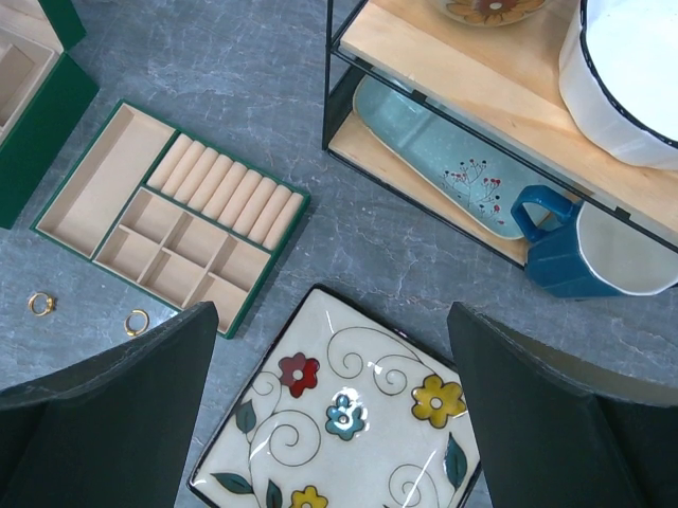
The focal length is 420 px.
Of the two objects the bowl located at (x=606, y=119) and the flowered plate located at (x=350, y=417), which is at the smaller distance from the gripper's fingertips?
(A) the flowered plate
(B) the bowl

B

If the blue mug located at (x=591, y=256) had to go to where the flowered plate located at (x=350, y=417) is, what would the move be in the camera's left/right, up/down and forward/back directions?
(A) 0.167 m to the right, 0.145 m up, 0.083 m forward
(B) 0.167 m to the left, 0.145 m down, 0.083 m forward
(C) 0.167 m to the left, 0.145 m up, 0.083 m forward
(D) 0.167 m to the right, 0.145 m down, 0.083 m forward

B

